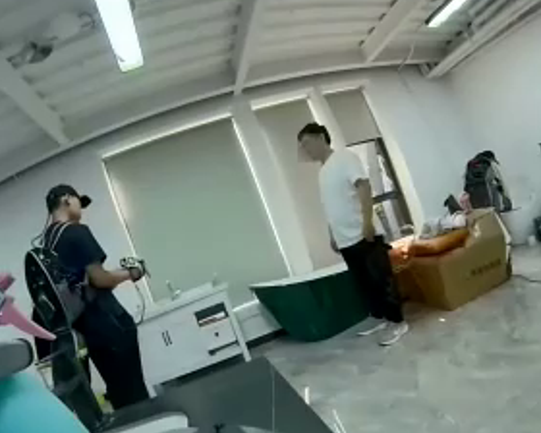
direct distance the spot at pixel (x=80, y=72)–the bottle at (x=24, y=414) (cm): 287
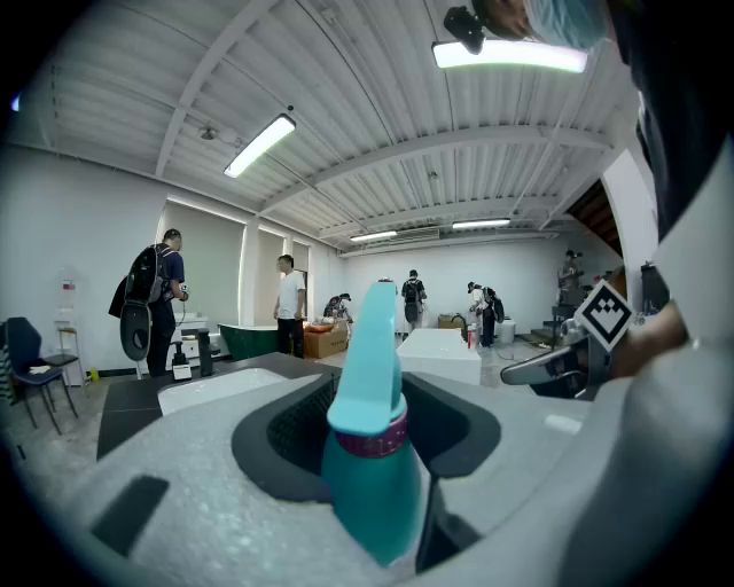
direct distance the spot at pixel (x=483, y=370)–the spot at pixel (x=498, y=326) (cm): 193
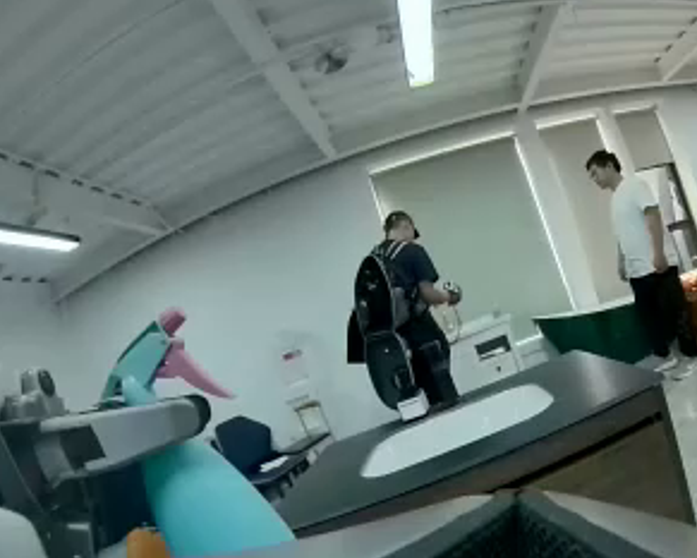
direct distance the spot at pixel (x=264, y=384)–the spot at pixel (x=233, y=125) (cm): 236
